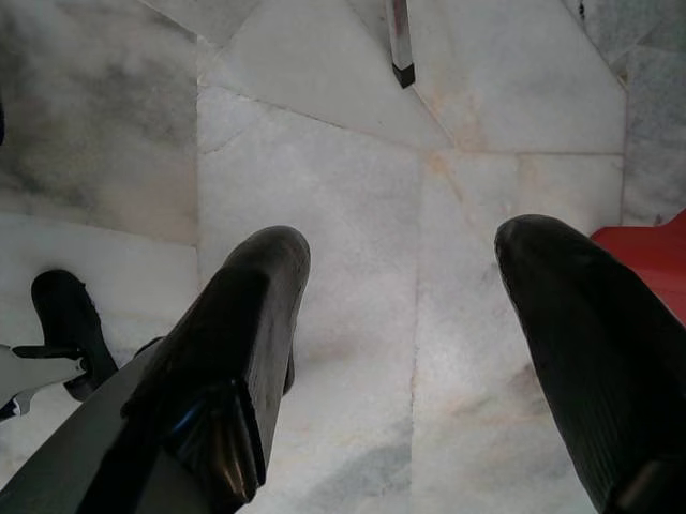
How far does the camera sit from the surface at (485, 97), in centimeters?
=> about 65.2cm
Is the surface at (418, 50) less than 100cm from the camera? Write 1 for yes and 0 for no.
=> 1
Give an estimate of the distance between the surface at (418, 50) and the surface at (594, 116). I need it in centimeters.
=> about 29.8cm
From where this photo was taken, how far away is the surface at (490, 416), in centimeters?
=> about 73.7cm
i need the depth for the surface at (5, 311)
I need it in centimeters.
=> about 63.6cm
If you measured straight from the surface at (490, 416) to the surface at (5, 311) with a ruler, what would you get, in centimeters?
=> about 77.8cm
